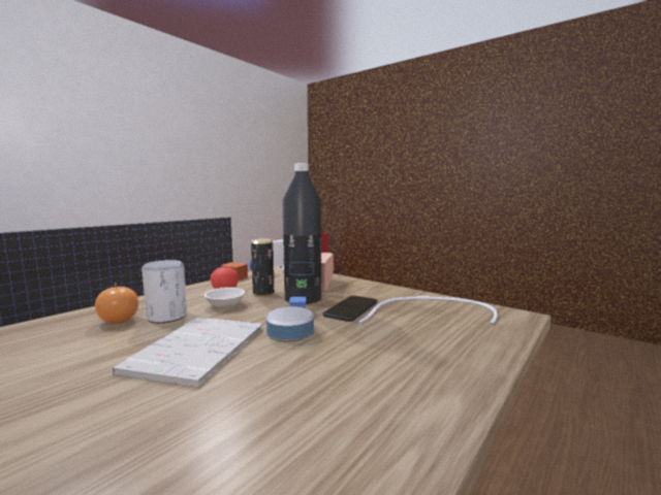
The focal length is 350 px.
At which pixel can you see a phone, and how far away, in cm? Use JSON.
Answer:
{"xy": [350, 308], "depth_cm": 72.6}

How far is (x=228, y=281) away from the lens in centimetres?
84.2

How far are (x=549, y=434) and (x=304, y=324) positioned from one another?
1742 millimetres

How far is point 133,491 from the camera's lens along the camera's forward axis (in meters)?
0.295

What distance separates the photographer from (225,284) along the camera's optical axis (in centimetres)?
84.0

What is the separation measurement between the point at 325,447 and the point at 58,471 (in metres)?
0.244

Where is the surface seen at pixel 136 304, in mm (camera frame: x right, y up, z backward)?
(-376, -111, -675)

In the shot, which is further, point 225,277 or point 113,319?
point 225,277

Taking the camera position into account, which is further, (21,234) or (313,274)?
(21,234)

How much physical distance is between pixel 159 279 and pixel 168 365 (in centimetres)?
21.6

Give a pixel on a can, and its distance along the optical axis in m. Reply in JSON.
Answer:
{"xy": [290, 324], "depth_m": 0.579}

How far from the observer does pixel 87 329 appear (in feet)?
2.094

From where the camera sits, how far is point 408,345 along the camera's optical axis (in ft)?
1.875

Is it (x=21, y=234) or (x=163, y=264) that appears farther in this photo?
(x=21, y=234)

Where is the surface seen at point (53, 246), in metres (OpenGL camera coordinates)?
(-0.753, 0.001, -0.945)

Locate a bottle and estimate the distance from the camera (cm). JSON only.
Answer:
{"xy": [302, 238], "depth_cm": 75.5}

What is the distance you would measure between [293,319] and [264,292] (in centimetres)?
25.7

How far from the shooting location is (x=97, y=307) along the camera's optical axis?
0.641m

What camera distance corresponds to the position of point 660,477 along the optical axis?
143.1 centimetres

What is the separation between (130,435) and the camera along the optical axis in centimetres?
36.2
